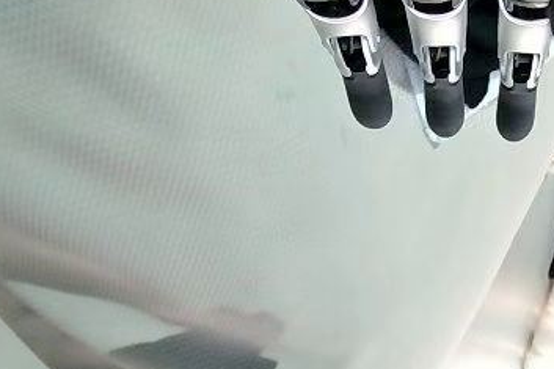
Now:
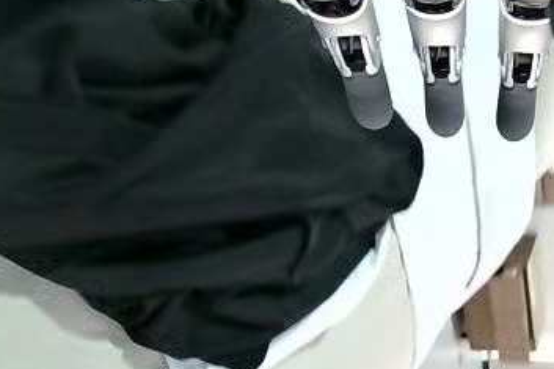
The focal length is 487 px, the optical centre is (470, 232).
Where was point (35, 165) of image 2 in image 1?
out of view
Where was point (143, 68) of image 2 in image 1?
out of view
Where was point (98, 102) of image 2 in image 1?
out of view
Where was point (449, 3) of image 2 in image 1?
on the gripper
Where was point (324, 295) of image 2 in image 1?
out of view
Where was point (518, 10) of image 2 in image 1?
on the gripper
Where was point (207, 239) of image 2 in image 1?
out of view
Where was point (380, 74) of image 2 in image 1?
on the gripper
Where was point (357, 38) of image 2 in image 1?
on the gripper
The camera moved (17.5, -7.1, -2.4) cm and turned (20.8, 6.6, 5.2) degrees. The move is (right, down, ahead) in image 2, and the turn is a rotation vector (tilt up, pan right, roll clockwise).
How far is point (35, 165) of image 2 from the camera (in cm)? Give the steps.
Match in image 1: out of view, so can't triangulate
Depth by eye ≈ 21.3 cm
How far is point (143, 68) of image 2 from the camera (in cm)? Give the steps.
Match in image 1: out of view, so can't triangulate
Depth by eye ≈ 24.8 cm
